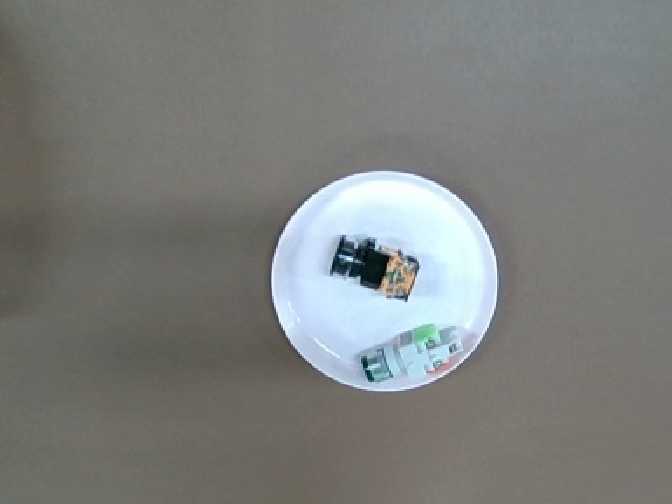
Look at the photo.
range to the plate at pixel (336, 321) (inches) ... 22.5
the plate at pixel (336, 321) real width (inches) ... 7.3
